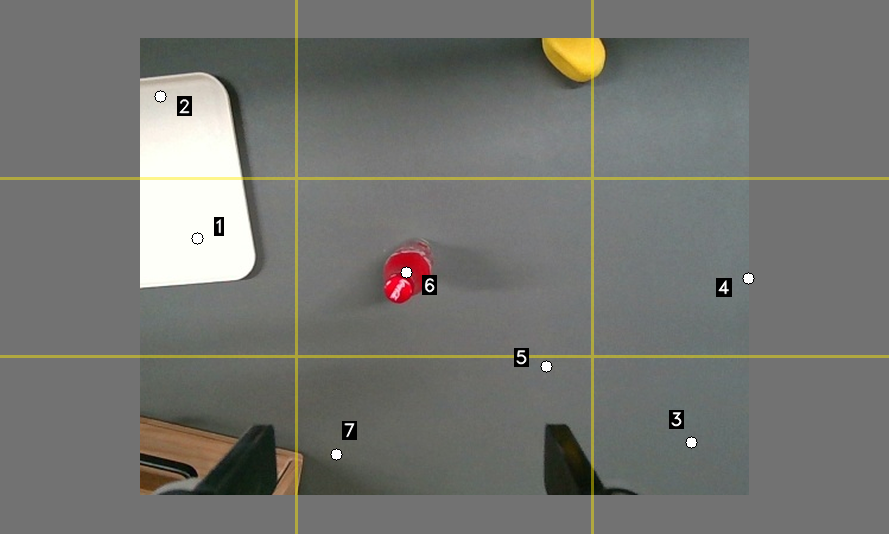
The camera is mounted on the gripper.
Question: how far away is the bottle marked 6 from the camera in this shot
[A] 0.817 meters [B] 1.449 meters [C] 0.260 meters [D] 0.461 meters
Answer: D

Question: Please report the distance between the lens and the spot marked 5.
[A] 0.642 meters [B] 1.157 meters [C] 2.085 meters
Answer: A

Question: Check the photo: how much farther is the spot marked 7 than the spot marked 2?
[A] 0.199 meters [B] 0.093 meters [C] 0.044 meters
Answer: B

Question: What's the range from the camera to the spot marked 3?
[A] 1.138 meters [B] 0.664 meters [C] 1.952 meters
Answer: B

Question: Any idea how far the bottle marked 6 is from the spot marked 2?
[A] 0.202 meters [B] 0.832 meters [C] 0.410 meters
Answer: C

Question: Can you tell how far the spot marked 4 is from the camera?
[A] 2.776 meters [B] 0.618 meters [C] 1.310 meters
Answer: B

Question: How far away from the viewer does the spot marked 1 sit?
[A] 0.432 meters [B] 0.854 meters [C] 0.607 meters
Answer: C

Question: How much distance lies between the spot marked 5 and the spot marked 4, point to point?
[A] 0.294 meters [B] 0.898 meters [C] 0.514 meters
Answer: A

